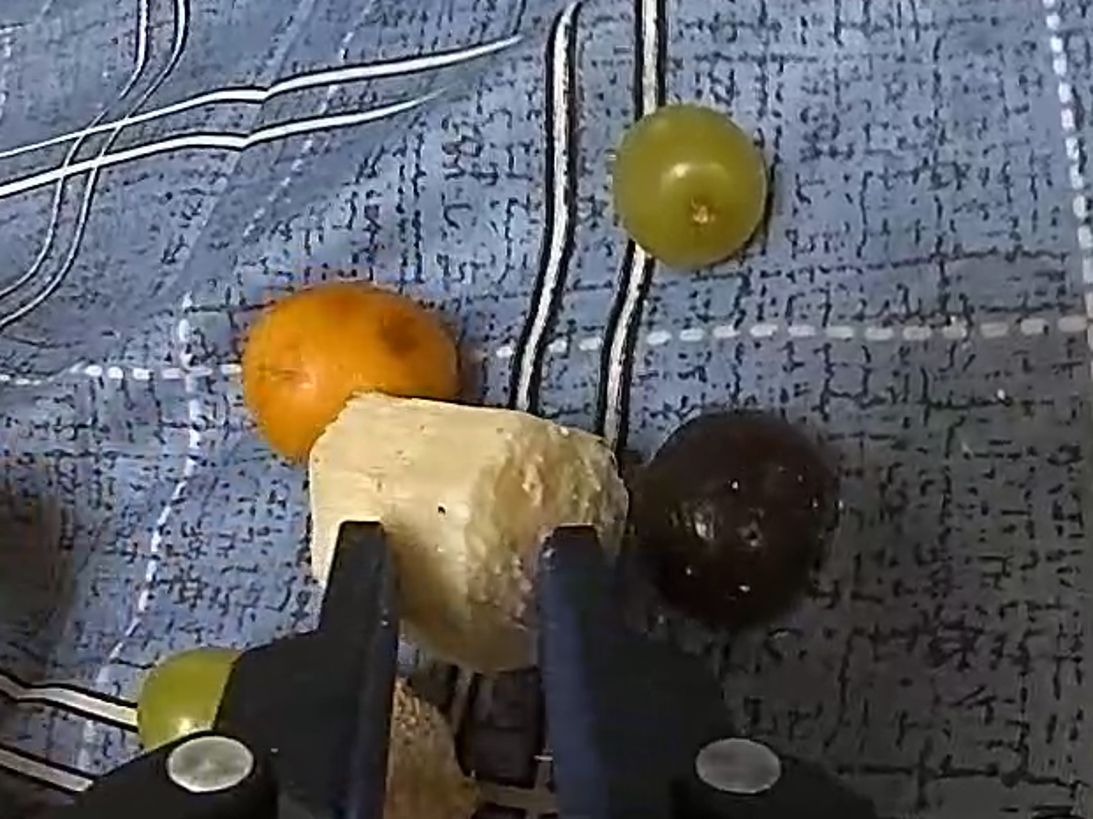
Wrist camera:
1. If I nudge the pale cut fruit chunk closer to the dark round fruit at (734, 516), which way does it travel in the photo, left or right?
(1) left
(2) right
2
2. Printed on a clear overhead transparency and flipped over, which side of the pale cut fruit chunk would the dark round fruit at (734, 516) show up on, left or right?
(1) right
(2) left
2
